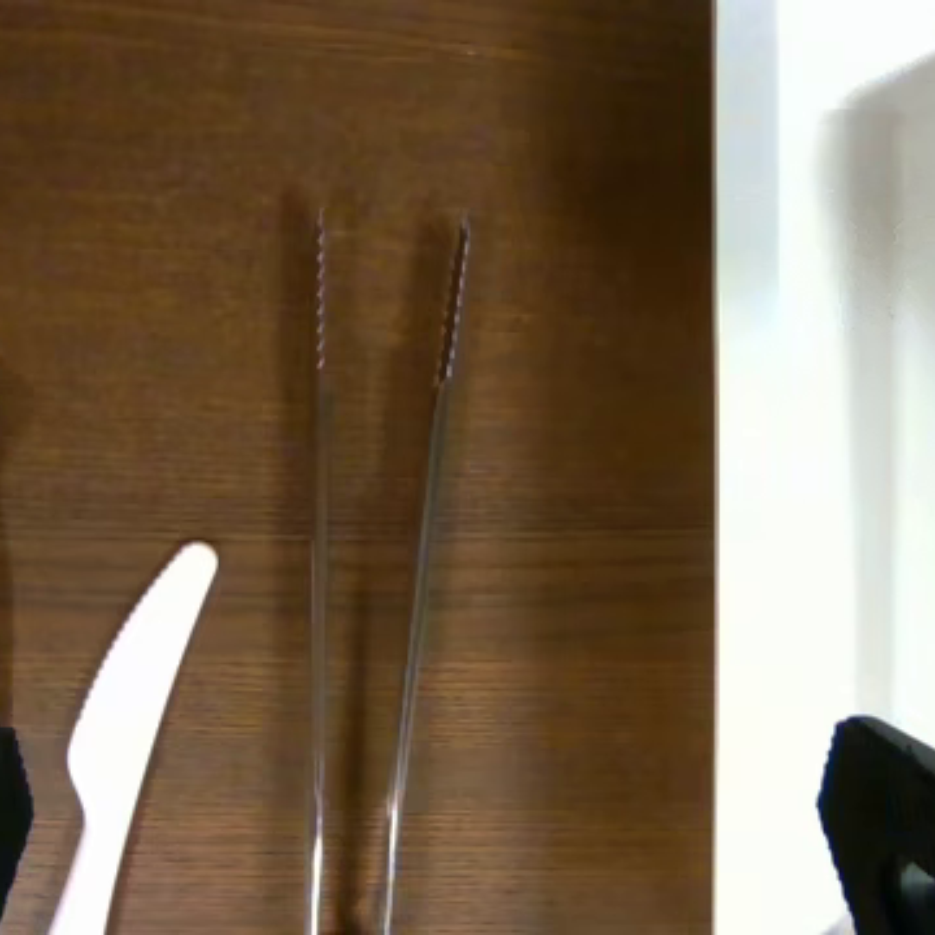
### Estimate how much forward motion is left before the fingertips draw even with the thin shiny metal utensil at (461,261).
180mm

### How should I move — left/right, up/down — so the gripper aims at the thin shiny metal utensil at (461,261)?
right 9mm; up 18mm

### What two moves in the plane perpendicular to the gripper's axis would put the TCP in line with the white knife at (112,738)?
left 89mm; down 101mm

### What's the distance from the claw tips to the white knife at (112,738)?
173mm

